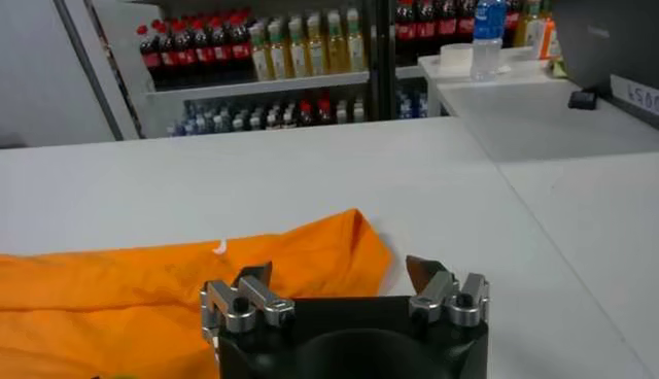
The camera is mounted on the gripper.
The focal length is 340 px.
Point (576, 112) vs point (409, 158), which is nearer the lens? Answer: point (409, 158)
Point (359, 219) vs point (191, 130), which is nearer the lens? Answer: point (359, 219)
Point (633, 236) vs point (500, 178), which is nearer the lens? Answer: point (633, 236)
Point (49, 365) is how far from the camera? Answer in m. Digits only. Answer: 0.258
How far is point (191, 130) away from point (576, 112)? Answer in m. Digits only. Answer: 1.320
How far is point (49, 365) away from point (500, 178)? Answer in m. Digits only. Answer: 0.478
